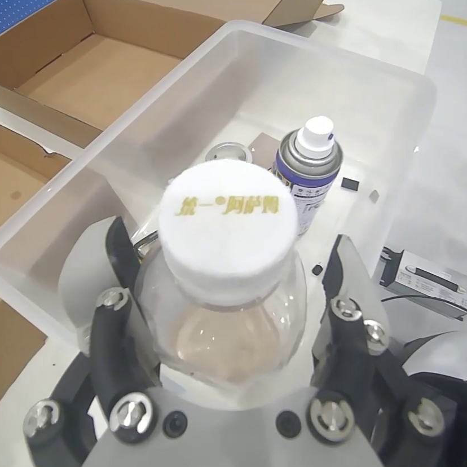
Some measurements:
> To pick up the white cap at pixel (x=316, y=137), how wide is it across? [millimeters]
Maybe 22mm.
